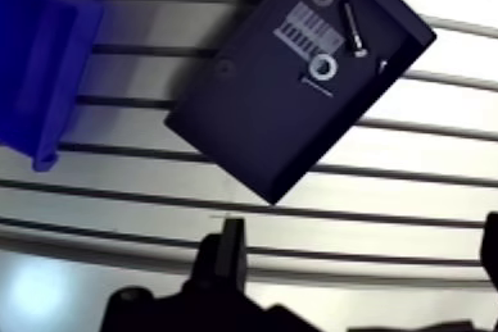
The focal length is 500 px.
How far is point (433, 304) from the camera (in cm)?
52.5
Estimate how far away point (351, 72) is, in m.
0.417
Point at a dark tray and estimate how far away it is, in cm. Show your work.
Pixel: (263, 130)
Opposite edges: (243, 24), (352, 123)
Size in pixels = √((352 - 243)² + (123 - 24)²) = 147 px
Actual size ≈ 12.6 cm
Distance = focal length · actual size / size in pixels = 500 · 12.6 / 147 = 42.9 cm
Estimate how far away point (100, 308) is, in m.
0.530
